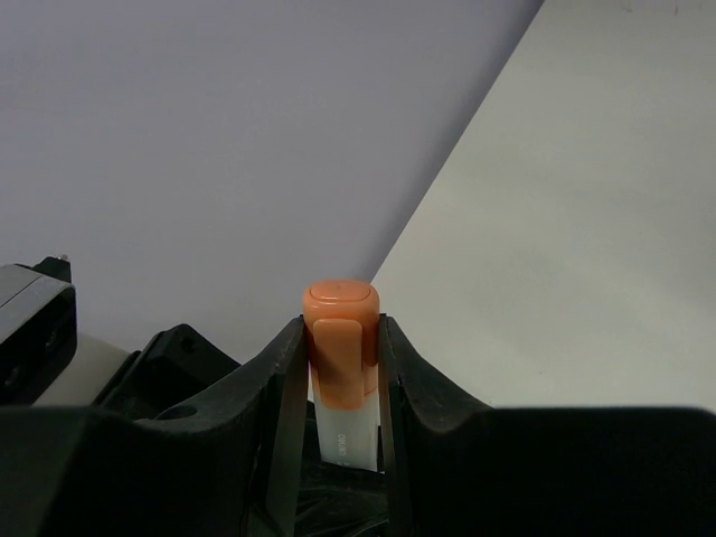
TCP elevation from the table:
28cm
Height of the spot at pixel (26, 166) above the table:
41cm
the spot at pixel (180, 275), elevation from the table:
23cm
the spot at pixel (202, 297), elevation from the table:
19cm
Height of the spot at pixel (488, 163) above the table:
0cm
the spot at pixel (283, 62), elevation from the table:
24cm
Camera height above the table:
36cm
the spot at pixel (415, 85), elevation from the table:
9cm
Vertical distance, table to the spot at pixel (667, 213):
0cm
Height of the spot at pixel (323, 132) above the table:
16cm
